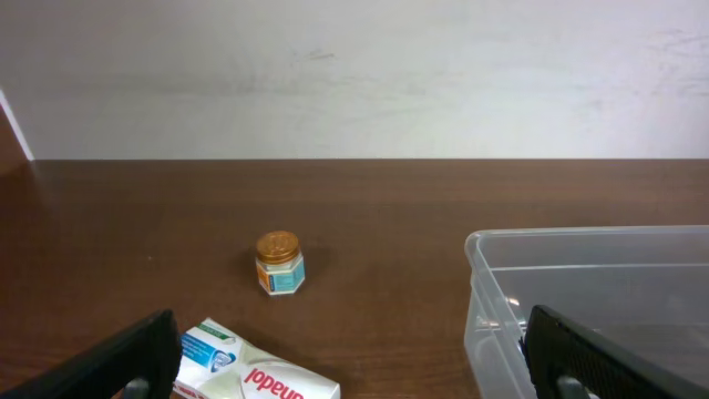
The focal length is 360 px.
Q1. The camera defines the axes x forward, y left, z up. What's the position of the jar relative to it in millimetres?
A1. 324, 68, -50

